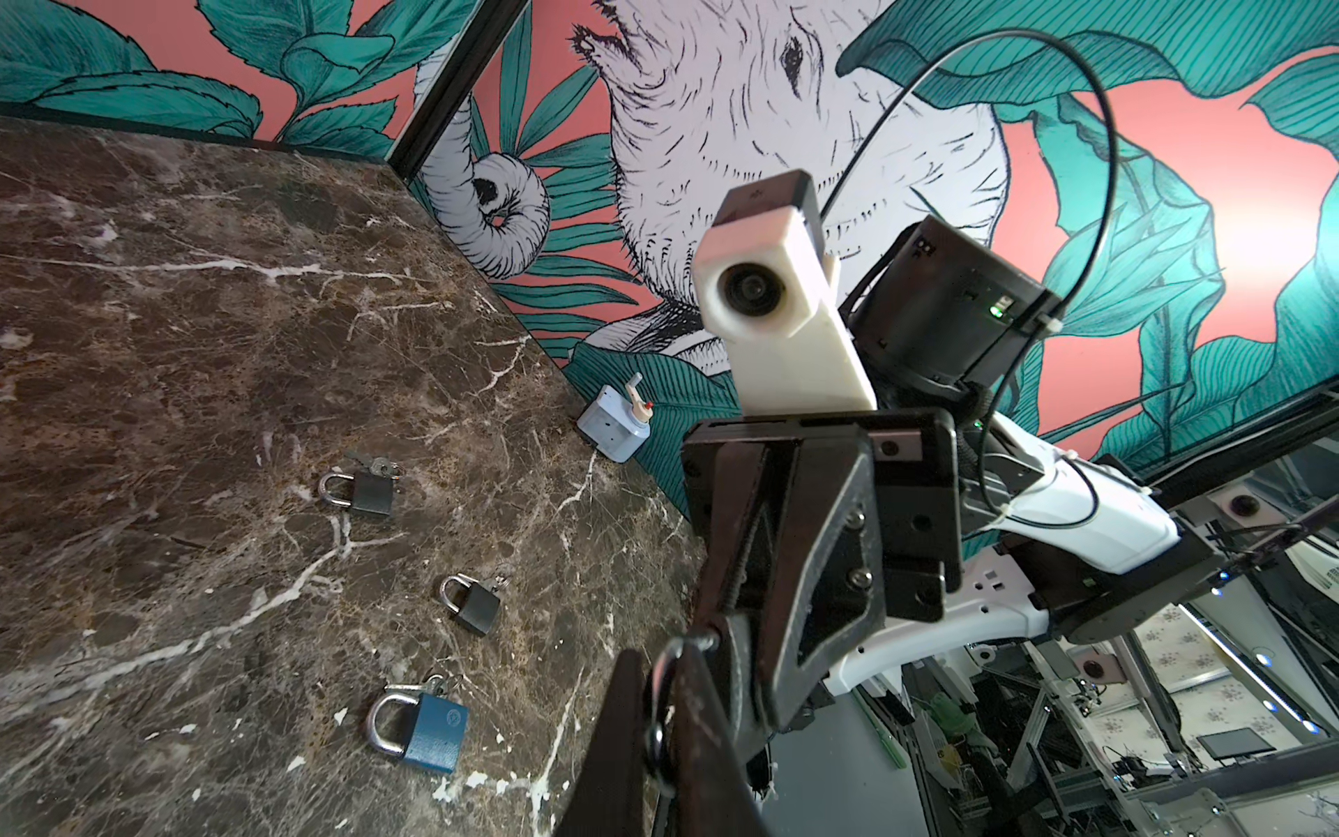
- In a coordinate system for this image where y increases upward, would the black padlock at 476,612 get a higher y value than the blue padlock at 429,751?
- Yes.
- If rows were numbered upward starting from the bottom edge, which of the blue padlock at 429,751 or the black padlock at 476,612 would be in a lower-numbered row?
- The blue padlock.
